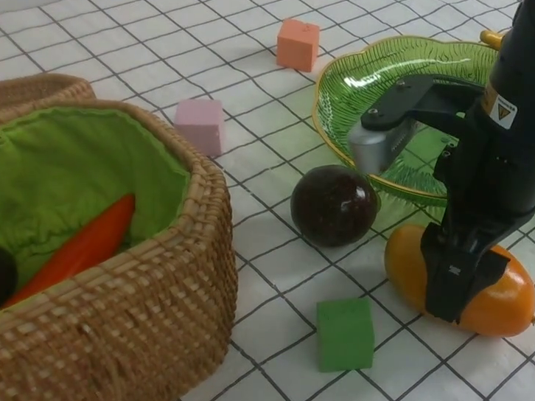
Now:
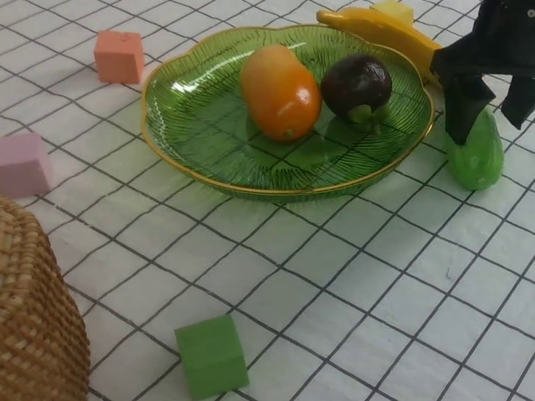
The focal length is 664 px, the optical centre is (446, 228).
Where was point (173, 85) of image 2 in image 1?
[343, 79]
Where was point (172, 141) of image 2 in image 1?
[335, 130]
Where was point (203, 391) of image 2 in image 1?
[331, 364]
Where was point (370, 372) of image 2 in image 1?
[483, 382]
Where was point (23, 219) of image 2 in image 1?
[214, 175]
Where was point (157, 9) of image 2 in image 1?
[334, 7]
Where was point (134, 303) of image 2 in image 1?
[280, 270]
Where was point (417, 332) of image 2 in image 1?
[533, 353]
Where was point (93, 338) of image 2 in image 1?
[240, 295]
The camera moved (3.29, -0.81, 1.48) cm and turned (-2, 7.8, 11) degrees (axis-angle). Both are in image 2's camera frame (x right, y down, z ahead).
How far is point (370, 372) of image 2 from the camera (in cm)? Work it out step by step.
Same point in image 1: (483, 382)
Lens distortion: small
Without the rotation = (483, 382) rotated by (2, -7.8, -11) degrees = (419, 357)
Disparity in x = 419 - 370 = 49 px
Pixels from centre = 419 - 446 = -27 px
Depth = (focal length × move right - pixels from centre × move ahead) / disparity = (664 × 3.29 - (-27) × 1.48) / 49 = (2184.56 - (-39.96)) / 49 = 2224.52 / 49 = 45.4 cm
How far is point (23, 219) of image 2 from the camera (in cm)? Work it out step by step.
Same point in image 1: (214, 175)
Lens distortion: small
Without the rotation = (214, 175) rotated by (2, -7.8, -11) degrees = (98, 205)
Disparity in x = 98 - 23 = 75 px
Pixels from centre = 98 - 446 = -348 px
Depth = (focal length × move right - pixels from centre × move ahead) / disparity = (664 × 3.29 - (-348) × 1.48) / 75 = (2184.56 - (-515.04)) / 75 = 2699.6 / 75 = 36.0 cm
